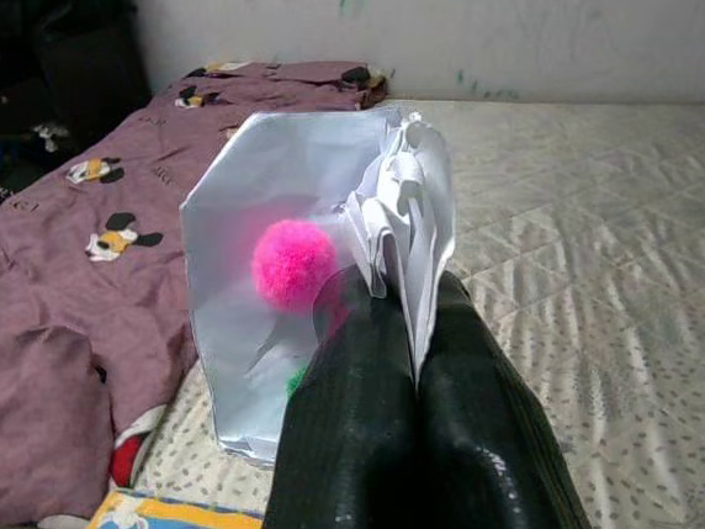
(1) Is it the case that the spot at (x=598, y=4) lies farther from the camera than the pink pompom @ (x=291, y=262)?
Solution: Yes.
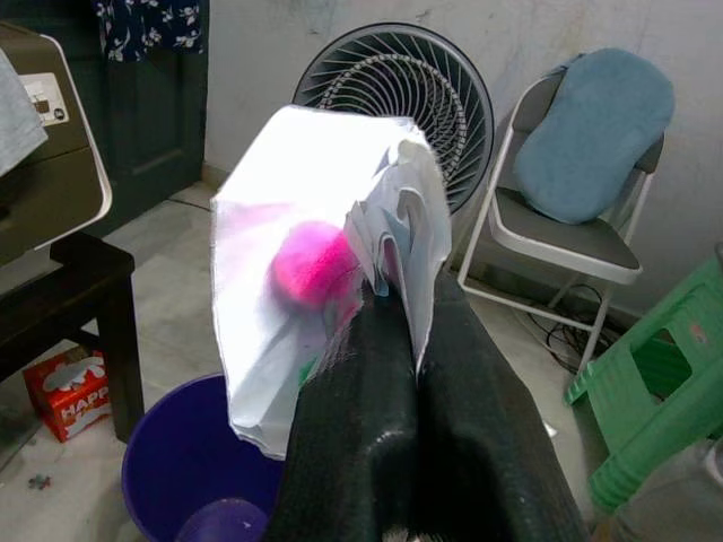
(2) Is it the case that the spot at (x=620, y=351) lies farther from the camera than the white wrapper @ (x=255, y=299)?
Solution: Yes.
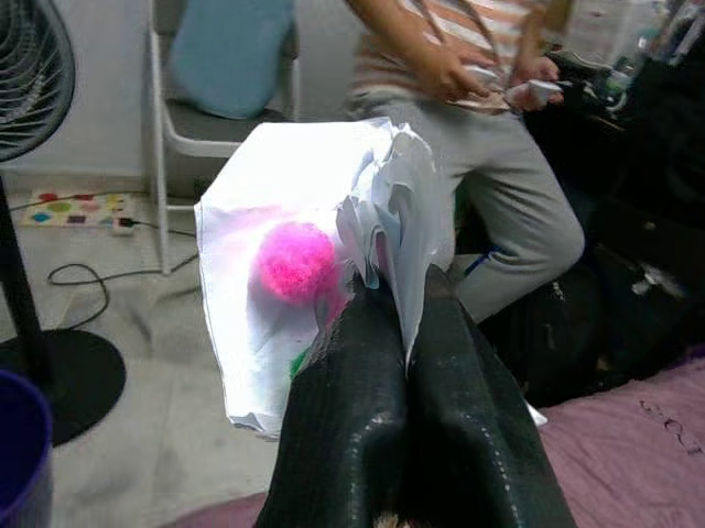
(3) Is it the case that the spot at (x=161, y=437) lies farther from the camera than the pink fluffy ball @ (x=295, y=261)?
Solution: Yes.
